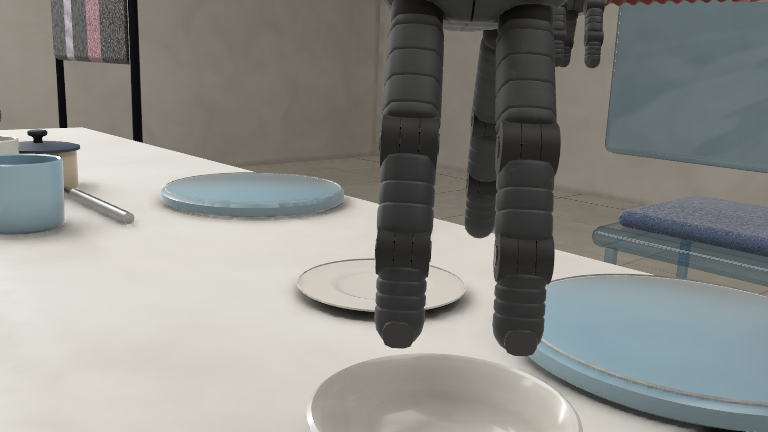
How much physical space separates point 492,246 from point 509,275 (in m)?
0.57

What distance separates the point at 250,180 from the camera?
3.357 feet

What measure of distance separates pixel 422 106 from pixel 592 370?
270 millimetres

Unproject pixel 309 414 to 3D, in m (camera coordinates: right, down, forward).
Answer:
(-0.032, 0.085, 0.300)

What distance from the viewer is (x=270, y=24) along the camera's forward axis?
6.08 meters

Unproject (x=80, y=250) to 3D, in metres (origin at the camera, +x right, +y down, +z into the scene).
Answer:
(-0.303, 0.034, 0.697)

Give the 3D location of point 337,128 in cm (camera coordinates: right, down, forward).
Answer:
(-45.2, -85.0, 678.7)

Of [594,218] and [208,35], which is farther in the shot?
[208,35]

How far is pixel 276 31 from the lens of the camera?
6.13m

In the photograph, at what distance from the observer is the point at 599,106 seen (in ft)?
17.13

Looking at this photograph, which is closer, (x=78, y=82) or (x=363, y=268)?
(x=363, y=268)

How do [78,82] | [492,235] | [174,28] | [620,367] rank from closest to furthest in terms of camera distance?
[620,367] → [492,235] → [78,82] → [174,28]

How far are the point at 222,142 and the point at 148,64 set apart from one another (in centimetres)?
89.8

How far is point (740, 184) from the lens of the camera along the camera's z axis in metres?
4.54

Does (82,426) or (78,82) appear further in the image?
(78,82)

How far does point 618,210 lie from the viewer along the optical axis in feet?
15.86

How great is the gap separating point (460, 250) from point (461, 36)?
5655mm

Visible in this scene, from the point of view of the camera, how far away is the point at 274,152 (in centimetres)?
635.2

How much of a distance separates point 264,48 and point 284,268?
18.728ft

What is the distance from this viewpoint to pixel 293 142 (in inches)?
254.78

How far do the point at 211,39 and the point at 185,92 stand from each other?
19.38 inches

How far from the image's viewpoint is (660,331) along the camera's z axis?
487 millimetres

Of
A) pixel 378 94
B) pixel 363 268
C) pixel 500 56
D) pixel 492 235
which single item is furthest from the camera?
pixel 378 94
